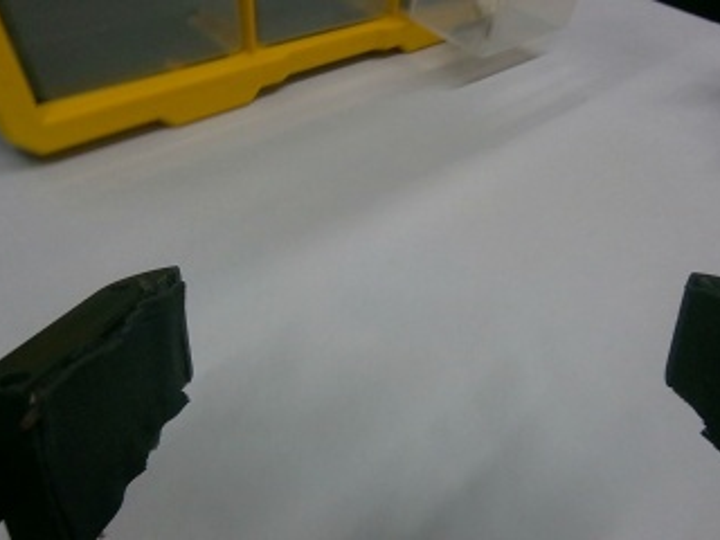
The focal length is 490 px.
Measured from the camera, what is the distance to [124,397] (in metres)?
0.070

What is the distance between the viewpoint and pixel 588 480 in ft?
0.525

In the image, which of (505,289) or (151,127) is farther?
(151,127)

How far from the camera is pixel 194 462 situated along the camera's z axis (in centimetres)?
15.3

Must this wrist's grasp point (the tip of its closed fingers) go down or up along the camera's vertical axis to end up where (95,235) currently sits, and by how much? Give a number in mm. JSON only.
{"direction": "up", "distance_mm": 21}

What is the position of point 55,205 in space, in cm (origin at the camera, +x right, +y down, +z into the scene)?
(-13.6, -2.9, 22.3)

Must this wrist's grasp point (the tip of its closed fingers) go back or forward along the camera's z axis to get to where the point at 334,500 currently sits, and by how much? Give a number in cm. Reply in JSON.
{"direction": "forward", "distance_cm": 3.7}

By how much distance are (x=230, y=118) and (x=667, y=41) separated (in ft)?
1.405

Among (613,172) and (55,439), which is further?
(613,172)

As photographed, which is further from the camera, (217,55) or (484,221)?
(217,55)

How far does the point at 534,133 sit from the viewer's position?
1.014 ft

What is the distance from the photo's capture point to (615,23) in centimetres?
47.3

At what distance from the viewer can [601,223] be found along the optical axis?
254mm

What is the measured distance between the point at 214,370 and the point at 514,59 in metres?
0.343

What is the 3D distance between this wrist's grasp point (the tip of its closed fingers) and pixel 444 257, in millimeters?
116

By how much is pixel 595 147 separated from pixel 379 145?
14.3 cm

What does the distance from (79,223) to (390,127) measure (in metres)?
0.175

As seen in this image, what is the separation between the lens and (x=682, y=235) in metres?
0.254

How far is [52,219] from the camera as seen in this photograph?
0.712 ft

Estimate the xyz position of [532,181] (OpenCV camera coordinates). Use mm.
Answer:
(99, -51, 274)

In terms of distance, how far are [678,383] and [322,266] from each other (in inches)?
5.90

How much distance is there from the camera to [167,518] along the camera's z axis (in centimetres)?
14.1

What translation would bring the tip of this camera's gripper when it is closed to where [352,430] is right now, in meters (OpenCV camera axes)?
(-0.018, 0.048, 0.052)

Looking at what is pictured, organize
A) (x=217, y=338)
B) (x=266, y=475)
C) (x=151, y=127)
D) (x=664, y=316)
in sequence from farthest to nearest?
(x=151, y=127), (x=664, y=316), (x=217, y=338), (x=266, y=475)

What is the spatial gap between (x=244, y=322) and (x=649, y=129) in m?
0.308

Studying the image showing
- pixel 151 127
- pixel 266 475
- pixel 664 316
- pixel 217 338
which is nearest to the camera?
pixel 266 475

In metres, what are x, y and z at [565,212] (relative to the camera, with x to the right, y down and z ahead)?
(0.111, -0.031, 0.257)
